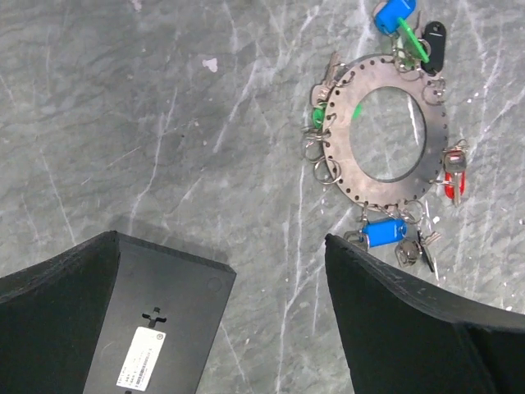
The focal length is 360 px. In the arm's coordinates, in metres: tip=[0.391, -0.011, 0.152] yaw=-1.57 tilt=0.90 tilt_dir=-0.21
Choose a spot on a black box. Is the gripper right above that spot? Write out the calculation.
Black box: pixel (168, 324)
Where the gripper would land: (184, 218)
Error right in the picture ~ -0.014 m
Error up in the picture ~ -0.077 m
Picture right, in the arm's axes = (cos(yaw), sin(yaw)) = (cos(-1.57), sin(-1.57)) = (0.001, -1.000)
Picture up, in the arm's axes = (-sin(yaw), cos(yaw)) = (1.000, 0.001)
Move = error right * picture right + error up * picture up = -0.014 * (0.001, -1.000) + (-0.077) * (1.000, 0.001) = (-0.077, 0.014) m
Goal = tip + move = (0.391, -0.011) + (-0.077, 0.014) = (0.314, 0.003) m
Distance to move = sqrt((-0.077)**2 + 0.014**2) = 0.078 m
Lined up (within 0.02 m)? 0.078 >= 0.02, so no
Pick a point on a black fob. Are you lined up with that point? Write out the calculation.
Black fob: pixel (433, 42)
Where the gripper would land: (184, 218)
Error right in the picture ~ 0.228 m
Error up in the picture ~ 0.163 m
Picture right, in the arm's axes = (cos(yaw), sin(yaw)) = (cos(-1.57), sin(-1.57)) = (0.001, -1.000)
Picture up, in the arm's axes = (-sin(yaw), cos(yaw)) = (1.000, 0.001)
Move = error right * picture right + error up * picture up = 0.228 * (0.001, -1.000) + 0.163 * (1.000, 0.001) = (0.163, -0.228) m
Goal = tip + move = (0.391, -0.011) + (0.163, -0.228) = (0.554, -0.239) m
Distance to move = sqrt(0.163**2 + (-0.228)**2) = 0.280 m
Lined up (within 0.02 m)? 0.280 >= 0.02, so no
